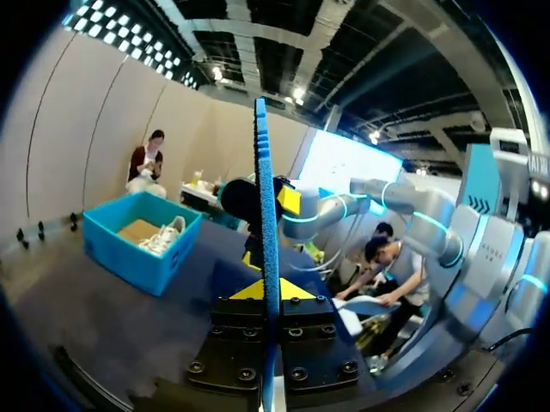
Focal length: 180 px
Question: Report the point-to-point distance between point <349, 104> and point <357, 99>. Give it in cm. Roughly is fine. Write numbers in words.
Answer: Forty-five centimetres.

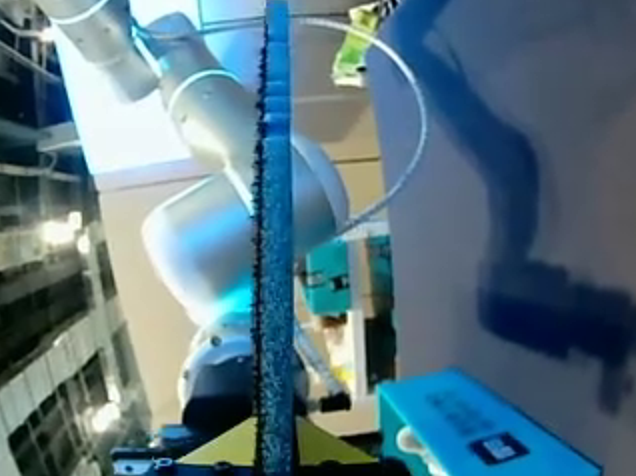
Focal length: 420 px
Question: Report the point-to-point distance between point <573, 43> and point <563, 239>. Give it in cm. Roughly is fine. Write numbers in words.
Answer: Nineteen centimetres.

